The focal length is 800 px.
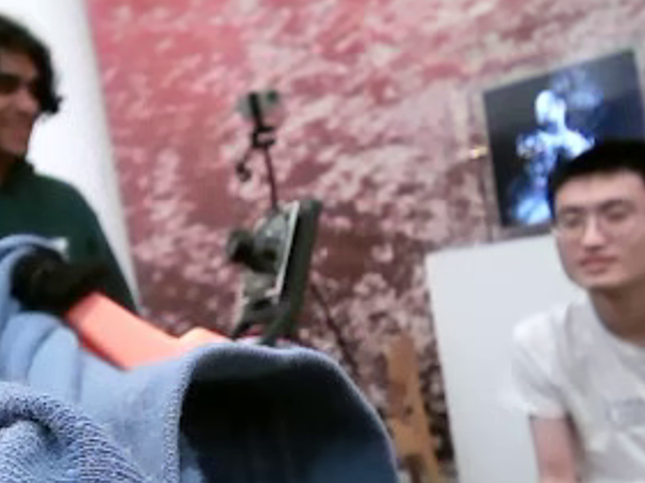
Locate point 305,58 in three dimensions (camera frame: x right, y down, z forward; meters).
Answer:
(-0.058, -0.547, 2.450)

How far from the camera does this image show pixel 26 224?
1.138 m

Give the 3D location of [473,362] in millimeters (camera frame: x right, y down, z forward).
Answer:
(364, 299, 1984)

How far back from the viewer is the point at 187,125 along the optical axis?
2637 mm

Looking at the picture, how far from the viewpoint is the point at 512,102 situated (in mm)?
2243

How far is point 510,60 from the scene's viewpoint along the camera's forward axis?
2265 millimetres

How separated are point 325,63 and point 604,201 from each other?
1.382 metres

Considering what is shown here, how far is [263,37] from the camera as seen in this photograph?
8.229 ft

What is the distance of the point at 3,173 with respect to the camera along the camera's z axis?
1.152 m

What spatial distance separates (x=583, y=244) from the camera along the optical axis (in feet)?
3.957

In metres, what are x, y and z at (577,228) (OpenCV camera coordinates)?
(0.363, -0.015, 1.211)

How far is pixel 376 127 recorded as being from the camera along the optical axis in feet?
7.744

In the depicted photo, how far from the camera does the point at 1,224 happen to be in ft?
3.629
